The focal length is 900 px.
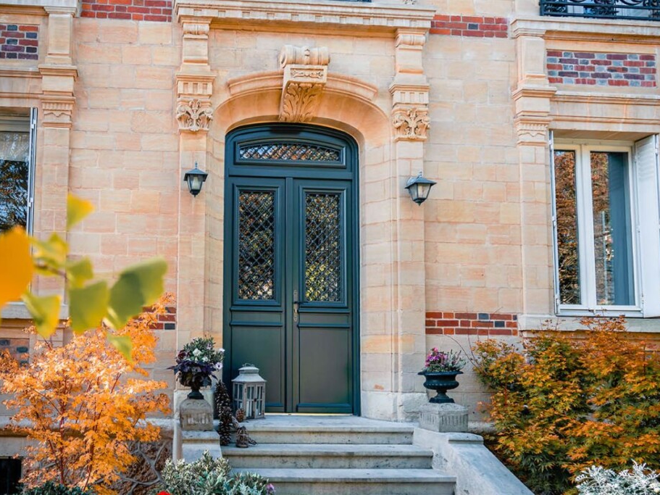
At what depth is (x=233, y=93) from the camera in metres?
9.12

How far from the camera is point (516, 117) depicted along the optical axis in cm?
952

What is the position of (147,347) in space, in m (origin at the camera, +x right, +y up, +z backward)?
(-1.55, -0.85, -7.72)

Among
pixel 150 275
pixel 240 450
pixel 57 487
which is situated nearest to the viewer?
pixel 150 275

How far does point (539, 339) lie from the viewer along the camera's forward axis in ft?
28.7

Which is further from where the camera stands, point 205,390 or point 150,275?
point 205,390

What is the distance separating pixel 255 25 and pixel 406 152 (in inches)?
79.2

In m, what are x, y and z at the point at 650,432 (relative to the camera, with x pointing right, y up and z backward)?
(2.64, -1.52, -7.39)

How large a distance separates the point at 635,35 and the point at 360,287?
4.05 meters

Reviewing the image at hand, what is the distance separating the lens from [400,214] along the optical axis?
9.15m

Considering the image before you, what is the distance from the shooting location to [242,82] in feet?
29.9

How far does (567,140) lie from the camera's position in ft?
32.7

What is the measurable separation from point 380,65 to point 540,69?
1.71m

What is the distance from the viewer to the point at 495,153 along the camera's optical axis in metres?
9.51

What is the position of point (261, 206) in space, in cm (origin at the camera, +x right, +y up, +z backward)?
(-73, 44, -958)

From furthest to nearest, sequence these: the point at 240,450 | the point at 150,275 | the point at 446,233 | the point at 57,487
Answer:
the point at 446,233
the point at 240,450
the point at 57,487
the point at 150,275

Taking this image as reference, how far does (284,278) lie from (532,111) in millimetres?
3142

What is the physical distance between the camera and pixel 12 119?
9.09 metres

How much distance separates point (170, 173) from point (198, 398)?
2.39 meters

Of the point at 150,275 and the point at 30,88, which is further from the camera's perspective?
the point at 30,88

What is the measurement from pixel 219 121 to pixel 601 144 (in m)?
4.25

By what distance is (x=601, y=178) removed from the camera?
10.0 m

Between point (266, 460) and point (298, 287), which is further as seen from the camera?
point (298, 287)
